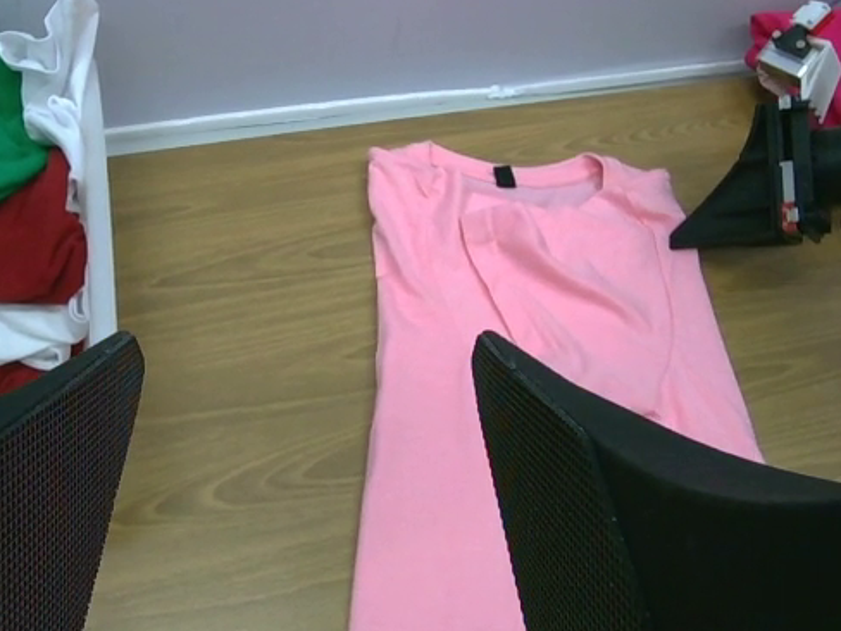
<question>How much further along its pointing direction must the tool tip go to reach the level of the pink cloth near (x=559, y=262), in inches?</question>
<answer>10.0 in</answer>
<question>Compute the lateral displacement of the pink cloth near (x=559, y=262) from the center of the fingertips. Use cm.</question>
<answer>18.3 cm to the right</answer>
